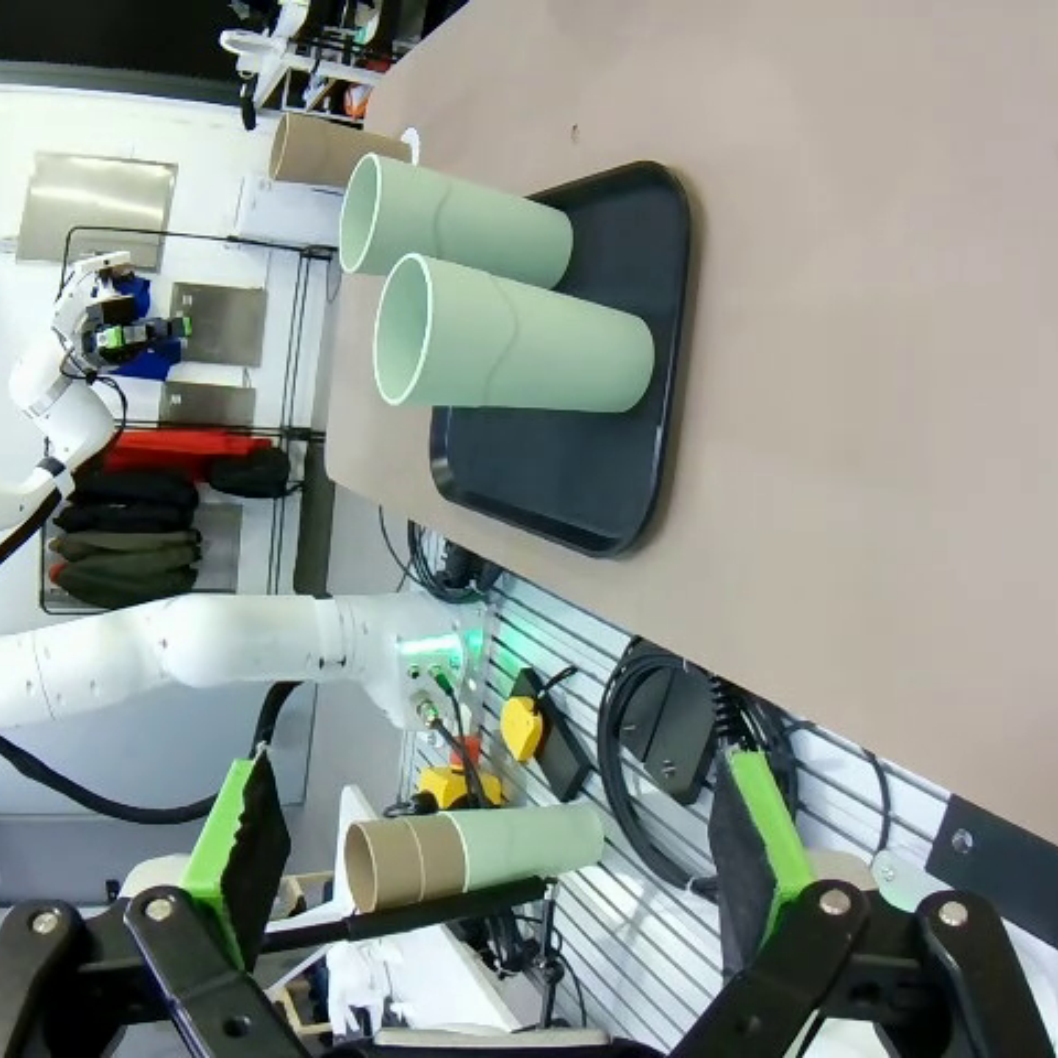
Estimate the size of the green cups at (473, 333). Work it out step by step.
Real span ≈ 17.2 cm
Edges: (376, 328), (651, 343)
Apparent span = sqrt((651 - 376)^2 + (343 - 328)^2) = 275 px
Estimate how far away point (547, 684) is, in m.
0.841
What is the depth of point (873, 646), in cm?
33.9
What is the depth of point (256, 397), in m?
4.248
